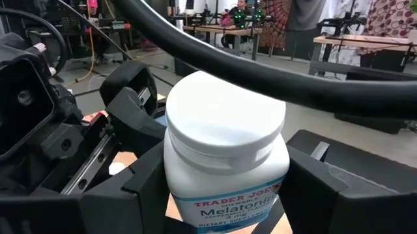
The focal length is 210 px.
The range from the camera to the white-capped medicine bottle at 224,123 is 7.0 cm.
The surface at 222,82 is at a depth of 8.3 cm.
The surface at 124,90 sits 15.3 cm from the camera.
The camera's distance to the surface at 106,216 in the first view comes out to 4.3 cm.
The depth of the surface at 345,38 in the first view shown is 228.7 cm.
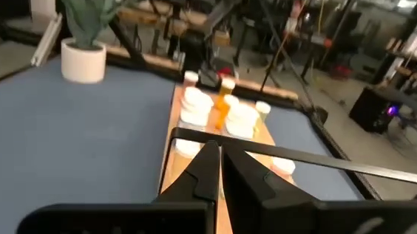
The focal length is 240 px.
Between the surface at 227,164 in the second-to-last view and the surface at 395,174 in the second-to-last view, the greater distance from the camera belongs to the surface at 395,174 in the second-to-last view.
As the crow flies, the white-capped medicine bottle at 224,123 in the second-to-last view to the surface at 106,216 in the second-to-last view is 4.2 cm.
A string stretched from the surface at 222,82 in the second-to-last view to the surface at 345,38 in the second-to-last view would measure 278.8 cm.
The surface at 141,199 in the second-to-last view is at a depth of 6.1 cm.
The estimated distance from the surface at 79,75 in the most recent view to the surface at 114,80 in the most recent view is 8.8 cm.
